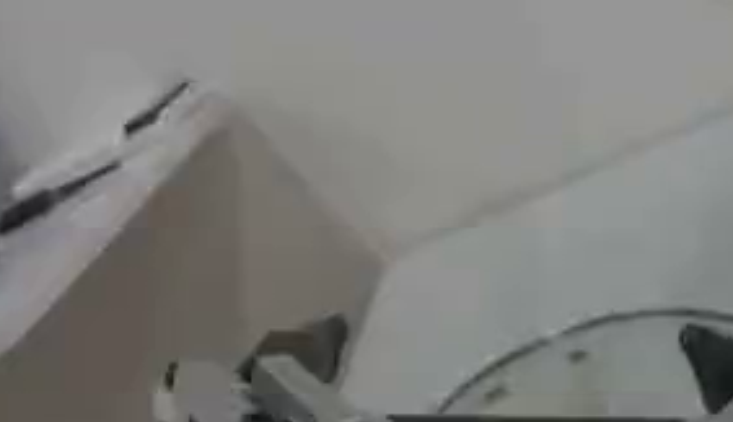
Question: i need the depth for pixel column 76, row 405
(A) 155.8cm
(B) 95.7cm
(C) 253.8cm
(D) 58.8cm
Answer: B

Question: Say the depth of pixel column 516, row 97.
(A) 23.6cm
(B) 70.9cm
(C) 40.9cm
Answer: B

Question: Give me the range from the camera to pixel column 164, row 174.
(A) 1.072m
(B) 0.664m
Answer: B

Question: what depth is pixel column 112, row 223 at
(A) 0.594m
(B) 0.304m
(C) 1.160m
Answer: A

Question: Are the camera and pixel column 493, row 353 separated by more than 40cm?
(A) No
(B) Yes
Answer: B

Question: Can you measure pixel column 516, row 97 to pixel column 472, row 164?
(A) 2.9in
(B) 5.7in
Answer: A

